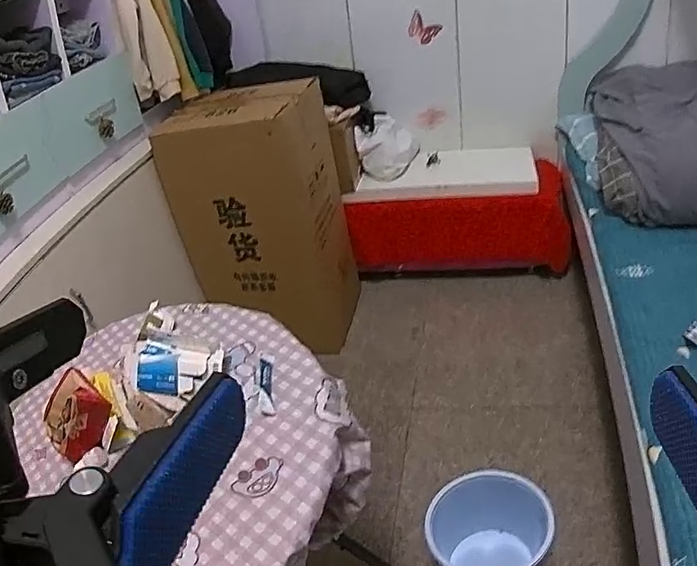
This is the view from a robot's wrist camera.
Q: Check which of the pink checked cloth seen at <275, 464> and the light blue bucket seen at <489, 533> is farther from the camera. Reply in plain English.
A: Of the pink checked cloth seen at <275, 464> and the light blue bucket seen at <489, 533>, the one farther from the camera is the light blue bucket.
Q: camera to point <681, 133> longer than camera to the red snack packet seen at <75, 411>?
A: yes
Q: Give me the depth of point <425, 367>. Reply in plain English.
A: The range from the camera to point <425, 367> is 153.8 cm.
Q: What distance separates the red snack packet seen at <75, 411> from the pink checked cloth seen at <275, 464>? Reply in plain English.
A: Straight-line distance, the red snack packet seen at <75, 411> to the pink checked cloth seen at <275, 464>: 26.6 cm.
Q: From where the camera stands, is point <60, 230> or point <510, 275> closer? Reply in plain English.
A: Measured from the camera, the closer of point <60, 230> and point <510, 275> is point <60, 230>.
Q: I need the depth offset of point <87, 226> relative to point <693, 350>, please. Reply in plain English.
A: The additional distance from the camera to point <87, 226>, beyond point <693, 350>, is 31.1 cm.
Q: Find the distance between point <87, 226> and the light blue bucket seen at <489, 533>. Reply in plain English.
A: In the real scene, point <87, 226> and the light blue bucket seen at <489, 533> are separated by 120.8 cm, point to point.
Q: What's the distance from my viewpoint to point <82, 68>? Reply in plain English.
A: The scene depth at point <82, 68> is 119.7 cm.
